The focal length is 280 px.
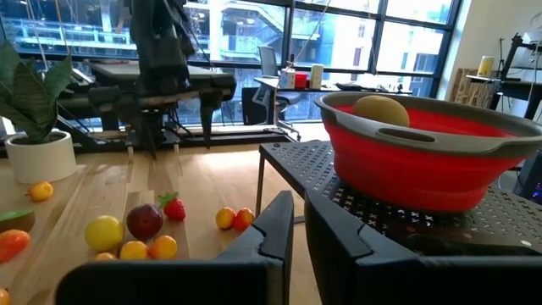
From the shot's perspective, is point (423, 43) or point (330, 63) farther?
point (423, 43)

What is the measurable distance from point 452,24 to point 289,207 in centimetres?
502.5

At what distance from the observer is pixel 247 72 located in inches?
136.38

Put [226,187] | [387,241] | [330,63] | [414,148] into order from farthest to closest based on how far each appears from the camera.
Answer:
1. [330,63]
2. [226,187]
3. [414,148]
4. [387,241]

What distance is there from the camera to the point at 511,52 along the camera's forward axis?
262.9 centimetres

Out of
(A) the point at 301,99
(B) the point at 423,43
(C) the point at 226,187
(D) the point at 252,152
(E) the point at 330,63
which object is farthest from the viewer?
(B) the point at 423,43

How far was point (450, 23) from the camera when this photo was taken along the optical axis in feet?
13.091

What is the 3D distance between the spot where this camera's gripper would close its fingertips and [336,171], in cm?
17.8

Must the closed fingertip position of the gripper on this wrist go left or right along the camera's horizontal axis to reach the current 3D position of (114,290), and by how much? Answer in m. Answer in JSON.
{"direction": "left", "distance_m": 0.031}

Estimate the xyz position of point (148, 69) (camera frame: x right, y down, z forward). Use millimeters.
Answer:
(-154, -99, 328)

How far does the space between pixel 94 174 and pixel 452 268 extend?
0.650m

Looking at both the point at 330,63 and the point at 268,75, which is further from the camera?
the point at 330,63

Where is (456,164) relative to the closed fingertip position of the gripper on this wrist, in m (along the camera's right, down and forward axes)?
(0.109, -0.010, 0.072)

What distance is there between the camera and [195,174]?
591 millimetres

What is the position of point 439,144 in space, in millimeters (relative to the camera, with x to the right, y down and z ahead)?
(99, -5, 167)

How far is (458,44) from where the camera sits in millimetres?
3826

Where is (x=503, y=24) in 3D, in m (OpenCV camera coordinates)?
(3.130, -1.775, 3.752)

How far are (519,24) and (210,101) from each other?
16.727ft

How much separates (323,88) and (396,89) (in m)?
1.246

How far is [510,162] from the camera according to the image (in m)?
0.183

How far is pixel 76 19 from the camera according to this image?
9.239ft

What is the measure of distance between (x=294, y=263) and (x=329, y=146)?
0.167 m

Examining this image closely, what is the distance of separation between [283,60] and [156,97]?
3.376 metres

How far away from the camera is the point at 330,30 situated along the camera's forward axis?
3589 millimetres

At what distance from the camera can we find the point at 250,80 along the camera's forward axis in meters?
3.498

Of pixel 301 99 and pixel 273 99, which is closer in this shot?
pixel 273 99

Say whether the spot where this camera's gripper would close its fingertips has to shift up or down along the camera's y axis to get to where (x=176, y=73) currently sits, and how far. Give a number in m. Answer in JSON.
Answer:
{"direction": "up", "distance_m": 0.120}
